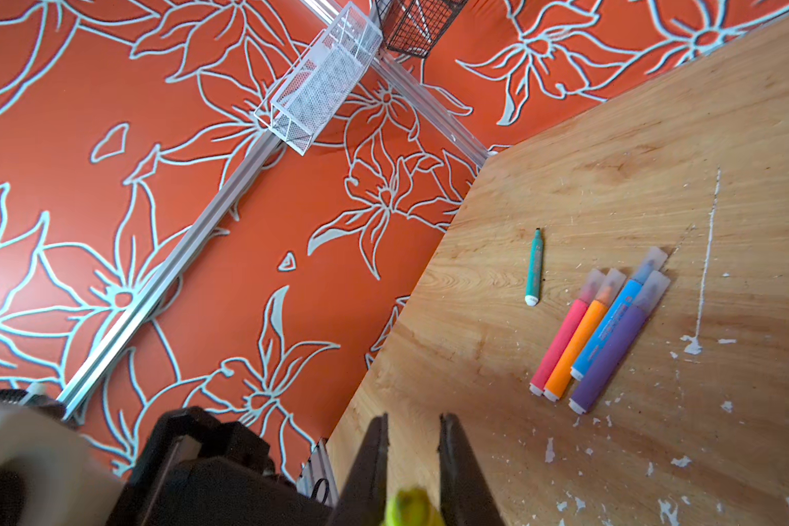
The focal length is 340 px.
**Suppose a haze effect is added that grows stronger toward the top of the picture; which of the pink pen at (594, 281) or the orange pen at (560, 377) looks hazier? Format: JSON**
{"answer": "the pink pen"}

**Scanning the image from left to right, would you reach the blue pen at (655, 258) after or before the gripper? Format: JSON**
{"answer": "after"}

